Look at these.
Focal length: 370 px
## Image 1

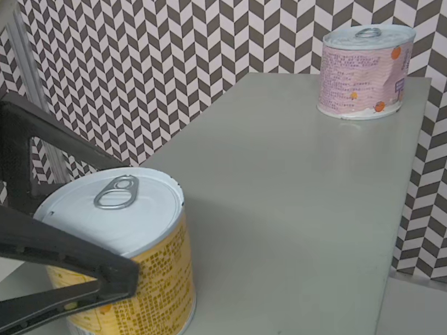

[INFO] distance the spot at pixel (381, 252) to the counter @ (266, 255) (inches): 2.4
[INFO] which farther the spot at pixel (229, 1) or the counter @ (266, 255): spot at pixel (229, 1)
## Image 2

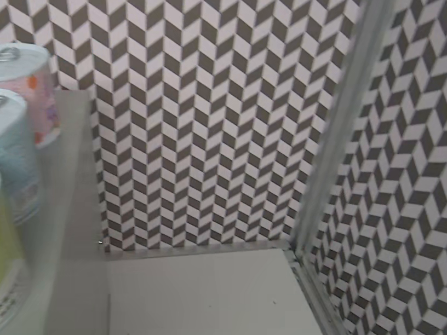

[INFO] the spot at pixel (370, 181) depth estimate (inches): 23.8
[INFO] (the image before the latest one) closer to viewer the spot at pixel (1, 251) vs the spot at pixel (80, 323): spot at pixel (1, 251)
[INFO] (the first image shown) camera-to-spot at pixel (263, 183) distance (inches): 11.4
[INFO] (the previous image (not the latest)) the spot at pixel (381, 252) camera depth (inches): 8.9
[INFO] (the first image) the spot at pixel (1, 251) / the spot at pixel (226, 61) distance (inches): 22.6
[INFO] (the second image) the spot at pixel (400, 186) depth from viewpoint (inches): 21.8
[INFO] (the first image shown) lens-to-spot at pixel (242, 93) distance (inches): 17.9
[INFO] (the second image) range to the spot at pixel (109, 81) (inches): 20.0
